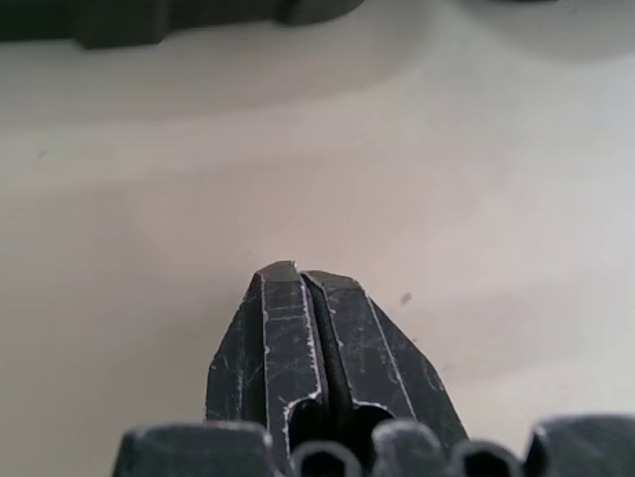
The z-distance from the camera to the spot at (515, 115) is 0.15 meters.
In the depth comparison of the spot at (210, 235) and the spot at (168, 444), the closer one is the spot at (168, 444).
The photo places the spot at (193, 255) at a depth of 0.11 meters.
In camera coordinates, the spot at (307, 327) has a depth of 0.07 meters.
